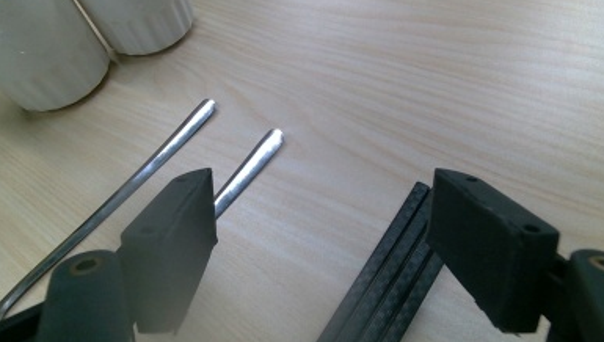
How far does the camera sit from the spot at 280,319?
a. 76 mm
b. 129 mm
b. 129 mm
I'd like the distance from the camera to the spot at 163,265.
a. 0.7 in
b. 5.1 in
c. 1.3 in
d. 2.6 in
d. 2.6 in
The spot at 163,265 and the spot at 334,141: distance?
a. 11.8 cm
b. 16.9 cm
a. 11.8 cm
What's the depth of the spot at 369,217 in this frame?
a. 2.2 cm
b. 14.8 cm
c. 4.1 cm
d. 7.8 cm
b. 14.8 cm
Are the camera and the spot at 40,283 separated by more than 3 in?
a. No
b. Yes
b. Yes
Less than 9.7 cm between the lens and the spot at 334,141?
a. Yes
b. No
b. No
